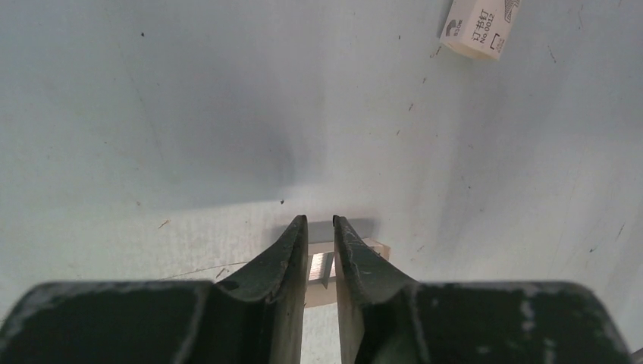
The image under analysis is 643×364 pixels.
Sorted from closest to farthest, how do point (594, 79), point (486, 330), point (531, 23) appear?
point (486, 330) → point (531, 23) → point (594, 79)

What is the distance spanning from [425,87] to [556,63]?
0.357ft

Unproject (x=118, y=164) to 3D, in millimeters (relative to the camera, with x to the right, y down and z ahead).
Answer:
(-78, -7, 124)

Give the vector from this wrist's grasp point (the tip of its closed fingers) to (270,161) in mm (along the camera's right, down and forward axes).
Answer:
(-23, -27, 1)

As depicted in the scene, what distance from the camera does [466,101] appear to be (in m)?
0.19

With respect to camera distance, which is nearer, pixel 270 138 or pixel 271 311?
pixel 271 311

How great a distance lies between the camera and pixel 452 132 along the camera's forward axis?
192mm

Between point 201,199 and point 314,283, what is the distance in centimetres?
8.1

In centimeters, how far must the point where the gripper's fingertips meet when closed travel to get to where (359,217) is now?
4.1

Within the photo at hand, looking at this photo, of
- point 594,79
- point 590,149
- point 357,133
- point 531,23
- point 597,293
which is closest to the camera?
point 357,133

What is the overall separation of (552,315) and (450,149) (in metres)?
0.18

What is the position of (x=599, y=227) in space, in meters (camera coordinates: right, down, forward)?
(0.278, 0.044, 0.324)

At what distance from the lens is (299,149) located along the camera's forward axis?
0.15 m

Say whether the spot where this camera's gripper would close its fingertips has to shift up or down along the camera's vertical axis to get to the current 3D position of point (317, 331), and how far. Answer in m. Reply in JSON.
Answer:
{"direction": "down", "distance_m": 0.075}

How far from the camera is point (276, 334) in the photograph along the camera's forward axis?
0.05 m

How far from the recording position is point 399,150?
0.18 metres

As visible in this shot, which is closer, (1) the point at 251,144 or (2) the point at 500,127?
(1) the point at 251,144

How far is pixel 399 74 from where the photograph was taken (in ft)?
0.54

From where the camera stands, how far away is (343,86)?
6.01 inches

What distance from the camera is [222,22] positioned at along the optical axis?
0.12 m

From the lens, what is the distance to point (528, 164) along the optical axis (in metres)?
0.24

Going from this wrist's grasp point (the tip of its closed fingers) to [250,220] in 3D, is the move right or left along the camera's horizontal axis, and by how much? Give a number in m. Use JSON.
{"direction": "left", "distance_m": 0.033}

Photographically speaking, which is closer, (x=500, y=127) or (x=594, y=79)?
(x=500, y=127)

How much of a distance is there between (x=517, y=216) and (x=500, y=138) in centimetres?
7.8

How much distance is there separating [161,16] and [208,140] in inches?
1.86

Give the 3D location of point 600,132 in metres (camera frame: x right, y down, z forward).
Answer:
(0.226, -0.041, 0.263)

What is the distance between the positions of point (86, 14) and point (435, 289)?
13.2 centimetres
